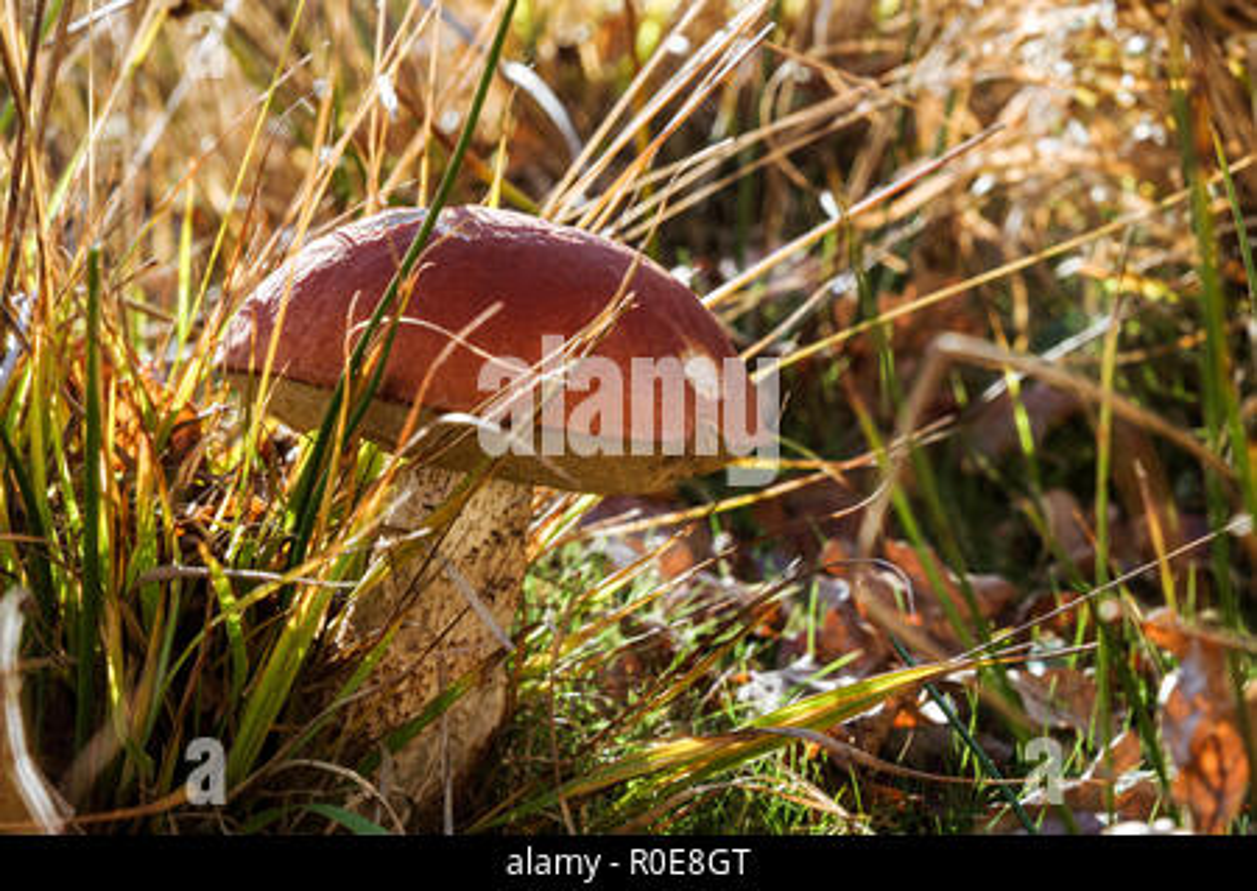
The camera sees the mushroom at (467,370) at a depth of forty-three centimetres.
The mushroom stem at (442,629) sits forty-nine centimetres from the camera.
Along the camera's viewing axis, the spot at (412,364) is forty-four centimetres out.
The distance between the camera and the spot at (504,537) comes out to forty-nine centimetres.
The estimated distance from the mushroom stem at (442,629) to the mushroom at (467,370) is eight centimetres.
